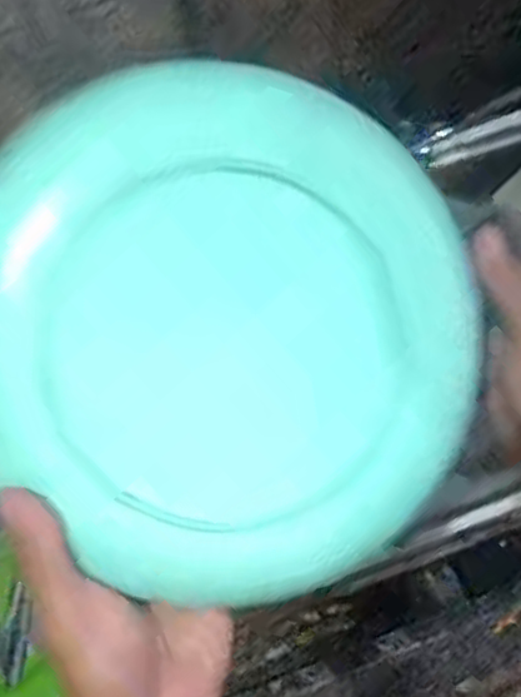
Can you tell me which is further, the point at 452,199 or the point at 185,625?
the point at 452,199

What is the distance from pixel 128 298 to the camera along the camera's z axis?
354mm

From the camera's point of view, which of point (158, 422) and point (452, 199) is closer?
point (158, 422)

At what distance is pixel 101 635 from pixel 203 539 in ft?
0.198

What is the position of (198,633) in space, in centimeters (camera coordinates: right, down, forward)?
(-2.9, 13.3, 36.6)

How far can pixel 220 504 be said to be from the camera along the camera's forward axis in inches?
14.58

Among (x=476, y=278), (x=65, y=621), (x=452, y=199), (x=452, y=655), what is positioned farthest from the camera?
(x=452, y=655)

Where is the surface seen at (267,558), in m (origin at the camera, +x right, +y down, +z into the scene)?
(0.003, 0.100, 0.373)

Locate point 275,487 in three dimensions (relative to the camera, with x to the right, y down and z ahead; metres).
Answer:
(0.007, 0.066, 0.376)

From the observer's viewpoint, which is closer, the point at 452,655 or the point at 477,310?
the point at 477,310

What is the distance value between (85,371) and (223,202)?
92mm

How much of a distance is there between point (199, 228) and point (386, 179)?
0.084m

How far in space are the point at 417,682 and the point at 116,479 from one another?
110.8 centimetres

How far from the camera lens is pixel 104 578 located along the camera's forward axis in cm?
35.2

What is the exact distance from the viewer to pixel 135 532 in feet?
1.172

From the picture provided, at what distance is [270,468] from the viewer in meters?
0.376

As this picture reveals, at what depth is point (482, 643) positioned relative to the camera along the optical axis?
4.226 feet

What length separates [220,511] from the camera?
0.370 meters

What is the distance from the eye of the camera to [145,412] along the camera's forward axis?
14.24 inches

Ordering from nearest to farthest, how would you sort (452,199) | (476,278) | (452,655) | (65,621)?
(65,621), (476,278), (452,199), (452,655)

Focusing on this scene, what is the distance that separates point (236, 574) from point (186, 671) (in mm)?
49

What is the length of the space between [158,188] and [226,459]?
0.122 m

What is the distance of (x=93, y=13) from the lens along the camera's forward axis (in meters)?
0.633
